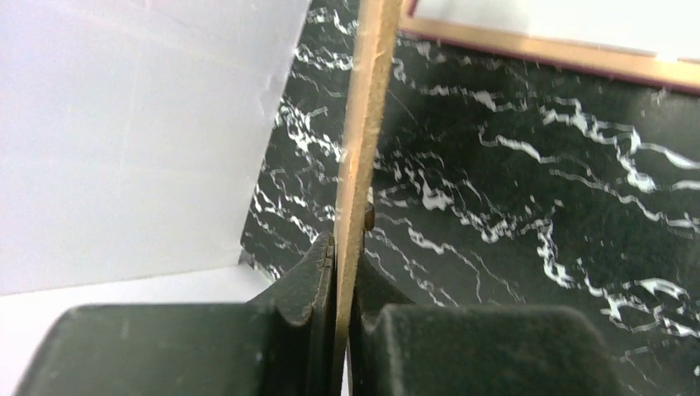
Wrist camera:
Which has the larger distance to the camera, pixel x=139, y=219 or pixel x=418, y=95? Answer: pixel x=139, y=219
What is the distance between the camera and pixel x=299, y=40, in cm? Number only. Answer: 60.4
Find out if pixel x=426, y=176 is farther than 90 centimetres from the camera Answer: No.
